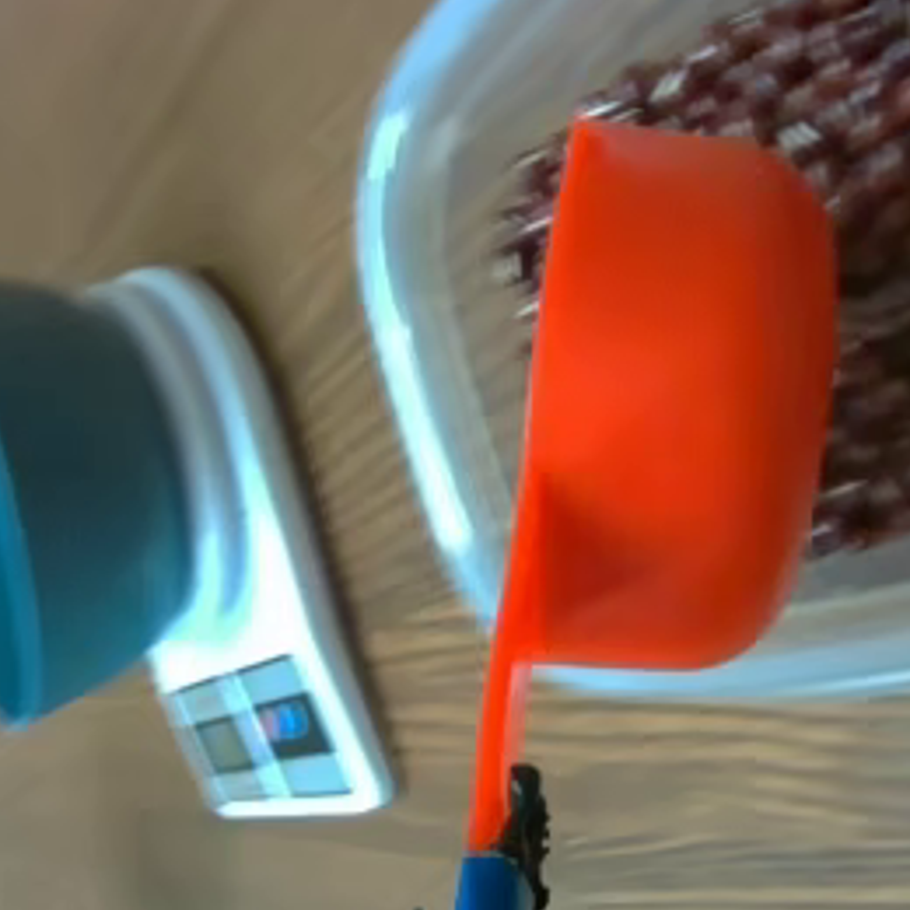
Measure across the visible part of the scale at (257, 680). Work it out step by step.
True size ≈ 21.4 cm
Edges: (132, 273), (299, 814)
Size in the image = sqrt((299 - 132)^2 + (814 - 273)^2) = 566 px
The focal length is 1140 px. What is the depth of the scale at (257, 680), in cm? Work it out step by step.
Depth = focal length * true size / size in the image = 1140 * 21.4 / 566 = 43.1 cm
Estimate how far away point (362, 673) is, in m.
0.41
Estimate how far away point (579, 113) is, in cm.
20.0
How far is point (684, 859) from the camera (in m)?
0.30
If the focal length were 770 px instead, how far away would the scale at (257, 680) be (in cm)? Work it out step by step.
Depth = focal length * true size / size in the image = 770 * 21.4 / 566 = 29.1 cm
